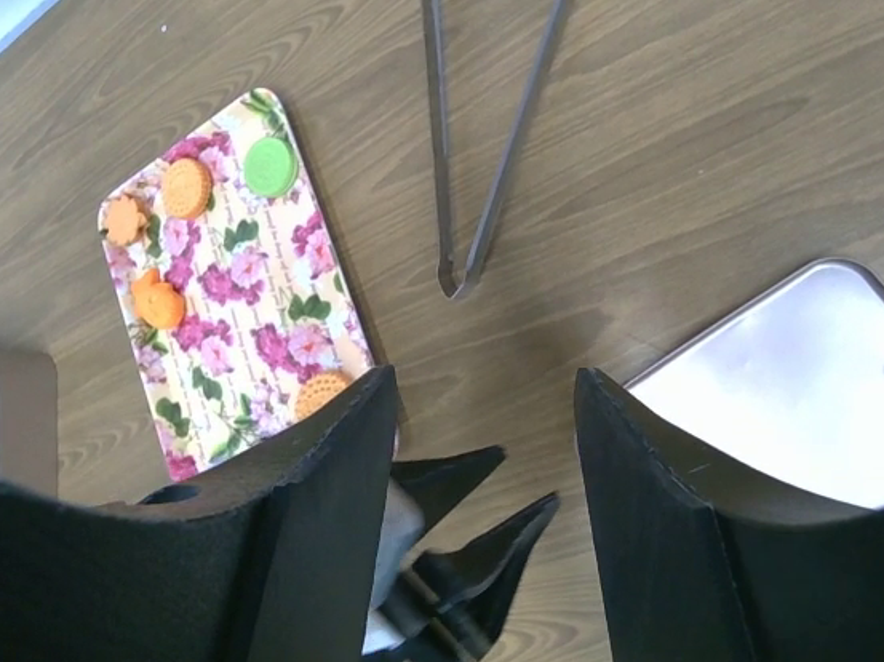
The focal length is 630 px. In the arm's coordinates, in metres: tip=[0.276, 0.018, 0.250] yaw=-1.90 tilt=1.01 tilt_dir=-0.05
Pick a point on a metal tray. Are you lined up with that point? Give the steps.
Metal tray: at (819, 384)
Where the gripper would land if lowered vertically: (647, 374)
Gap right in the image ≈ 0.090 m
Gap up in the image ≈ -0.005 m
Image right, in the arm's axes = (cos(yaw), sin(yaw)) = (cos(-1.90), sin(-1.90)) = (-0.323, -0.946)
Image up, in the arm's axes = (-sin(yaw), cos(yaw)) = (0.946, -0.323)
Move = gap right × image right + gap up × image up = 0.090 × (-0.323, -0.946) + (-0.005) × (0.946, -0.323) = (-0.034, -0.084) m
Target = tip + move = (0.276, 0.018) + (-0.034, -0.084) = (0.242, -0.066) m
Distance to move = √((-0.034)² + (-0.084)²) = 0.091 m
Lined up (within 0.02 m)? 0.091 ≥ 0.02, so no
